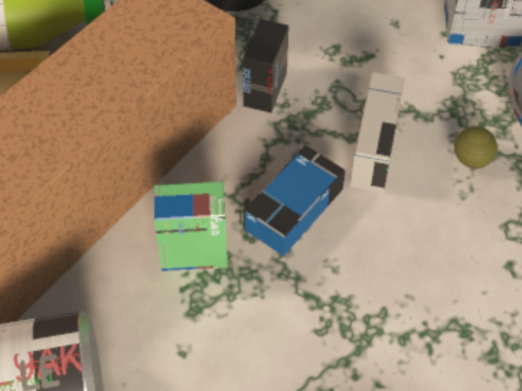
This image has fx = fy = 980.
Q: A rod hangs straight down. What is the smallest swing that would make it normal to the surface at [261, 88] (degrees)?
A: approximately 90°
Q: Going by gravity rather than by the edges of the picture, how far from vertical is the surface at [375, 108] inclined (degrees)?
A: approximately 90°
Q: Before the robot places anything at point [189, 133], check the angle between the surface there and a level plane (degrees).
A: approximately 90°
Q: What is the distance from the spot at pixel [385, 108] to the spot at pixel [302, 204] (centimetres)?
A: approximately 9cm
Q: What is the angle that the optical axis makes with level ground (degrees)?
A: approximately 56°
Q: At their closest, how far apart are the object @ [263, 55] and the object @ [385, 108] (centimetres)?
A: approximately 6cm
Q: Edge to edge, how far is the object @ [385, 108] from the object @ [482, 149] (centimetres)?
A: approximately 4cm
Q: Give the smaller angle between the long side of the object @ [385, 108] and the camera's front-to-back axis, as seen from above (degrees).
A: approximately 12°
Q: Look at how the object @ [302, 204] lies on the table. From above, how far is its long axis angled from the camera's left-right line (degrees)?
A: approximately 52°
